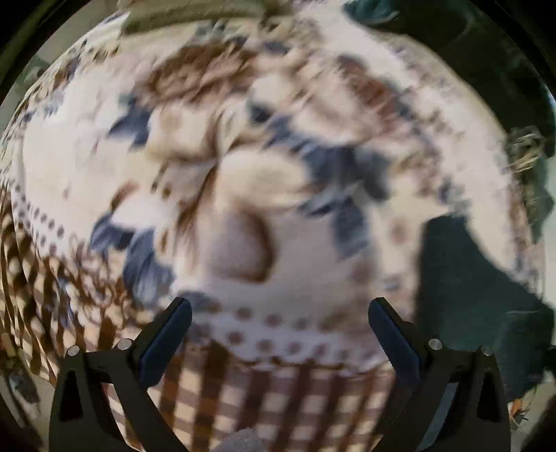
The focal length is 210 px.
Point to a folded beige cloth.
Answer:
(195, 13)

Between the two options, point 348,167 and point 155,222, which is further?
point 348,167

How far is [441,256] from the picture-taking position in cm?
16.2

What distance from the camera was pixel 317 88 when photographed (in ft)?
0.601

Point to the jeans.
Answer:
(466,288)

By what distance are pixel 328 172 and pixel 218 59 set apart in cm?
19.1

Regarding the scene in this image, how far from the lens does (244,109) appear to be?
160mm

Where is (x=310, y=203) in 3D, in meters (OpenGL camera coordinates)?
(0.021, 0.024, -0.150)

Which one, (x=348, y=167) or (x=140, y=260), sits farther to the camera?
(x=348, y=167)

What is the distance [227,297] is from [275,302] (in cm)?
3.2

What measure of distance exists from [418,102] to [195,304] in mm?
365

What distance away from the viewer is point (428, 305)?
15.0 centimetres

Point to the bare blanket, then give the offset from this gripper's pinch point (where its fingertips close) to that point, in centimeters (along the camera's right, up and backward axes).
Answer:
[243,194], offset (-2.5, 6.4, -1.4)

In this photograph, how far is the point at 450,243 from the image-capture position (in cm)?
16.7

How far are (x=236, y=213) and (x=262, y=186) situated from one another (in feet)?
0.086

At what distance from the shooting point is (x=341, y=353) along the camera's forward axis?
5.44 inches

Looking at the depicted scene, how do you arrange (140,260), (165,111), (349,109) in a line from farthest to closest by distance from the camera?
(349,109) → (165,111) → (140,260)

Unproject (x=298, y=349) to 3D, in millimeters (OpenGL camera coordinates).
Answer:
(13, -79, -135)

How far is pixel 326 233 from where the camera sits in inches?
5.88

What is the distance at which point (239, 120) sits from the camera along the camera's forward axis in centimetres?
15.5
